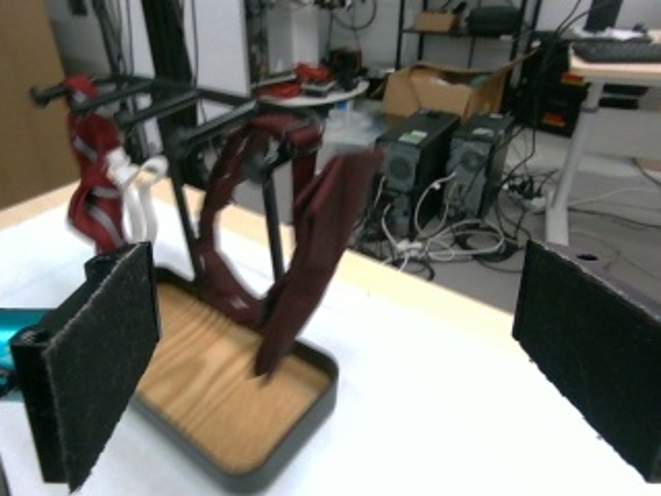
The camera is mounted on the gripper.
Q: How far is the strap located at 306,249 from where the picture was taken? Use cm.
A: 17.9 cm
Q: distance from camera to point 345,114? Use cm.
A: 278.2 cm
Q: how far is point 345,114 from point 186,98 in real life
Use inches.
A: 104.7 in
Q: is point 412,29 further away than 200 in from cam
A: nope
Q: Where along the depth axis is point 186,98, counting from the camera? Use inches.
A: 9.2 in
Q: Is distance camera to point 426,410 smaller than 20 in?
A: yep
